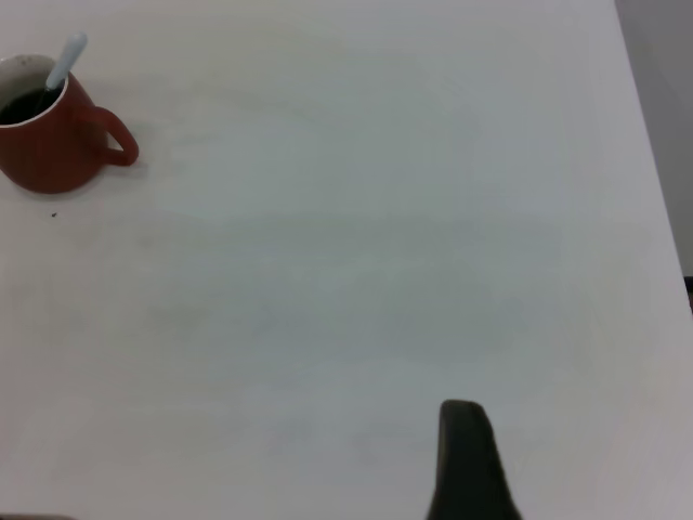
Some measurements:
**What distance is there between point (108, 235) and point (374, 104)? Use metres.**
0.272 m

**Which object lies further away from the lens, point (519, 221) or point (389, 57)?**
Point (389, 57)

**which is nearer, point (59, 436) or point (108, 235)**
Point (59, 436)

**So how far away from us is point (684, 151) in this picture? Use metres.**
0.813 m

